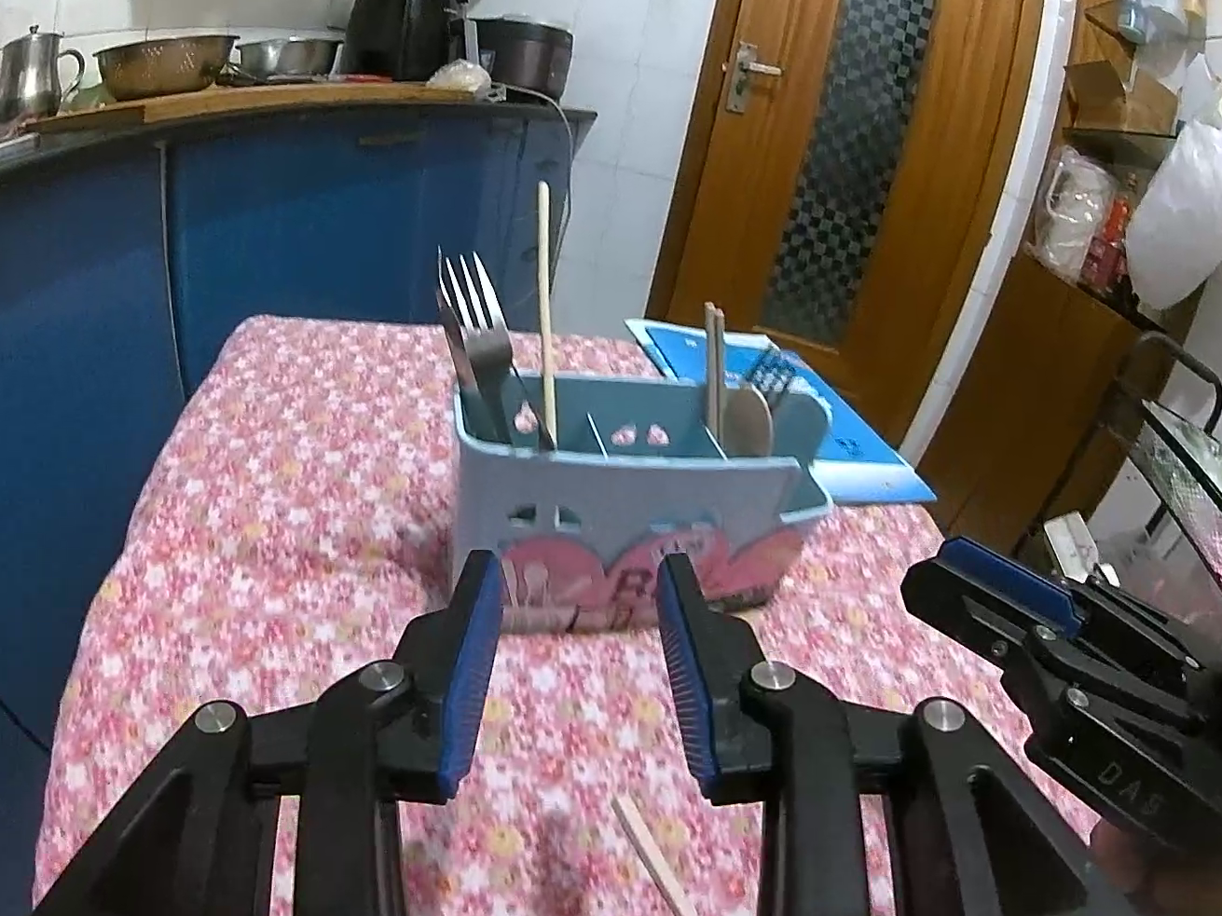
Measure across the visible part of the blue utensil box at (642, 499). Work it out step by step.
Actual size ≈ 12.4 cm
Edge pixels: (640, 625), (644, 379)
Apparent size = √((644 − 640)² + (625 − 379)²) = 246 px
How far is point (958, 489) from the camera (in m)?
1.225
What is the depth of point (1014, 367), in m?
1.067
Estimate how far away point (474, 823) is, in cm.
17.7
